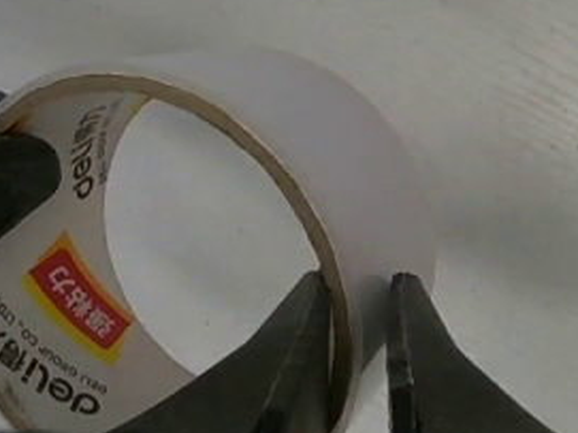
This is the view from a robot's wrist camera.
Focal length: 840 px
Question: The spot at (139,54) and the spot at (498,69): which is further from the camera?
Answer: The spot at (139,54)

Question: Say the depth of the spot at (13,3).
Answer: 317mm

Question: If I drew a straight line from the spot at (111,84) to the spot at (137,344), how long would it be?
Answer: 75mm

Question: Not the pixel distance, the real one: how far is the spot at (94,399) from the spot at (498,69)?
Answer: 160mm

